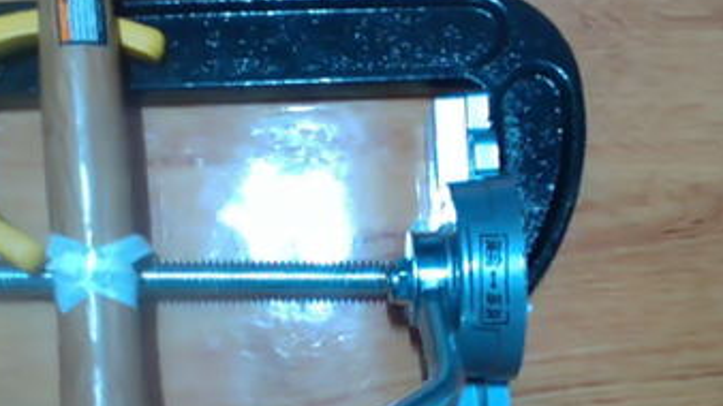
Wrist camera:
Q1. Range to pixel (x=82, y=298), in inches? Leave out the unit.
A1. 14

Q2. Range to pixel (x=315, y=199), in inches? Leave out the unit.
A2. 17

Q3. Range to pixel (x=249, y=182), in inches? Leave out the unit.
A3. 17

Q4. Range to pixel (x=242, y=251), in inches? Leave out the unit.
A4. 16

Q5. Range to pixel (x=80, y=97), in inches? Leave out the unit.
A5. 15

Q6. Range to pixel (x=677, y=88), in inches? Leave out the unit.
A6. 17

